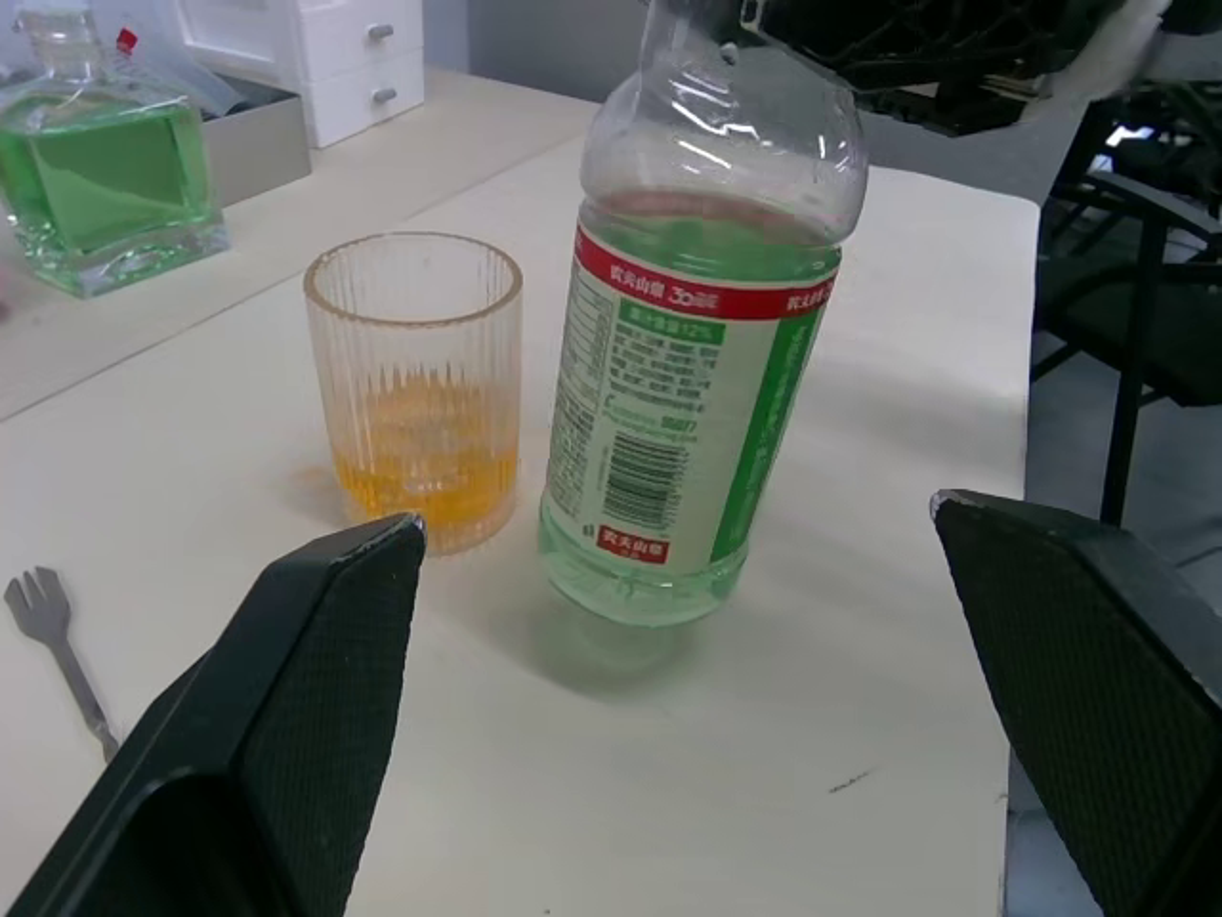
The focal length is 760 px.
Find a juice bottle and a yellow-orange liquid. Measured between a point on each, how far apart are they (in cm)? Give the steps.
Juice bottle: pixel (722, 167), depth: about 16.0 cm
Yellow-orange liquid: pixel (426, 447), depth: about 25.4 cm
Difference in the image plane: about 10.3 cm
Depth difference = 25.4 - 16.0 = 9.4 cm
Total distance = sqrt(difference in the image plane^2 + depth difference^2) = sqrt(10.3^2 + 9.4^2) = 13.9 cm
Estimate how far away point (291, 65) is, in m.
0.549
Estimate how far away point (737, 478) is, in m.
0.201
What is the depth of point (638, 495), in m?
0.201
